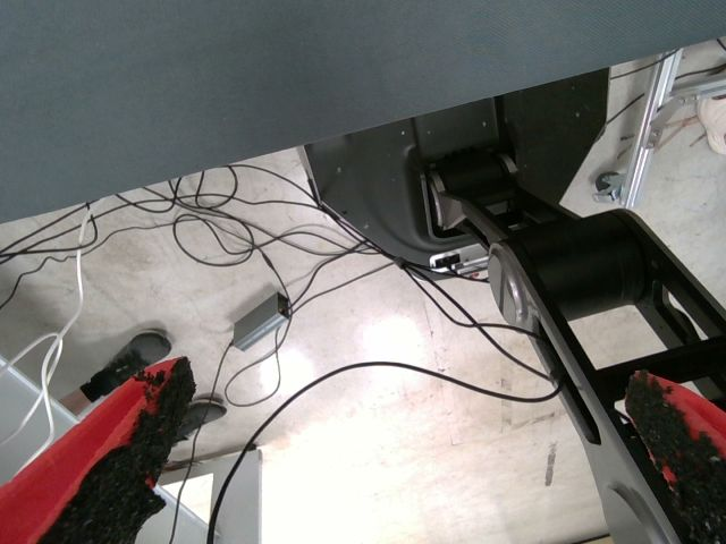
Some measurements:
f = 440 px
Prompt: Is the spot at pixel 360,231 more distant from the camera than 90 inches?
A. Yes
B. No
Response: B

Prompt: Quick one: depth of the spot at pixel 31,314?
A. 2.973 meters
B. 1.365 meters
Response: B

